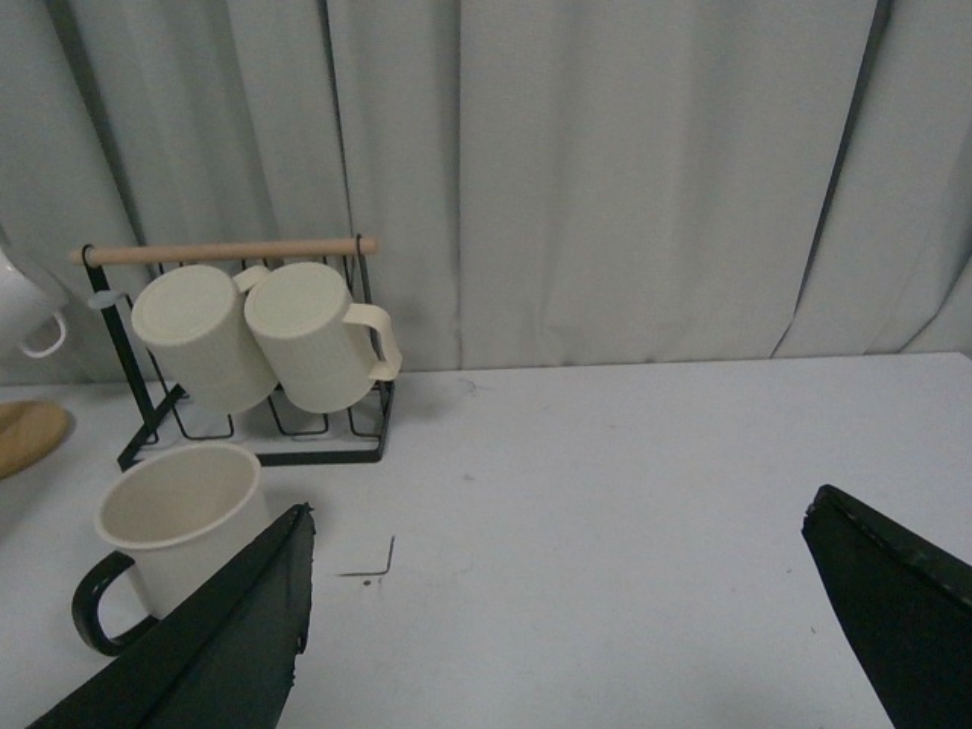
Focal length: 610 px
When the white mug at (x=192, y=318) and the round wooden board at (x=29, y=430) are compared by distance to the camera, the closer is the white mug.
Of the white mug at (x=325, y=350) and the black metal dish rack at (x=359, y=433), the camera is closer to the white mug.
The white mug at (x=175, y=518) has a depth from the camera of 0.413 m.
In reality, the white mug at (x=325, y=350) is 0.086 m wide.
